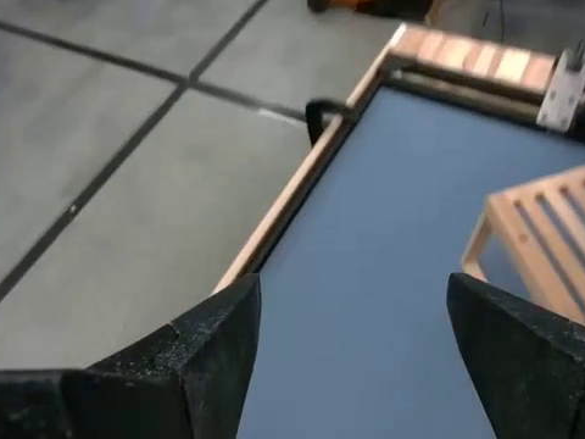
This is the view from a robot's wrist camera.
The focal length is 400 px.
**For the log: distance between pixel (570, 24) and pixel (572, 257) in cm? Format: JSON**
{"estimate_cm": 224}

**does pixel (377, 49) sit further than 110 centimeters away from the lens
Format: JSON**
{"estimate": true}

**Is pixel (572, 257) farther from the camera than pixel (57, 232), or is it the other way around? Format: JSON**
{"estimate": "pixel (57, 232)"}

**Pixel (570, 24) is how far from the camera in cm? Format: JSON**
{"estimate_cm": 194}

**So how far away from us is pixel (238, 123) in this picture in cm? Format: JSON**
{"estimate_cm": 205}

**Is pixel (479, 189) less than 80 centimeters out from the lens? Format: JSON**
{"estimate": true}

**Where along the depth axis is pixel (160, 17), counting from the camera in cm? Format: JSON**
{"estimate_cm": 276}

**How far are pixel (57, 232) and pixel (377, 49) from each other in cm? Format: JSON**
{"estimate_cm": 188}

